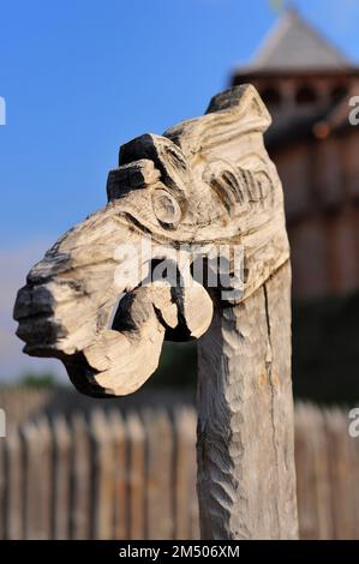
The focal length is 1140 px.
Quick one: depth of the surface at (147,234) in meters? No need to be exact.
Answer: Roughly 1.6 metres.
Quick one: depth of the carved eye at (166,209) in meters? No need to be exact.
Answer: Roughly 1.7 metres.
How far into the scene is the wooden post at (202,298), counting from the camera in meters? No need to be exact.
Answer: Roughly 1.7 metres.
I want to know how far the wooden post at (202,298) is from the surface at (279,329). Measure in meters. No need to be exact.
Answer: Roughly 0.3 metres.
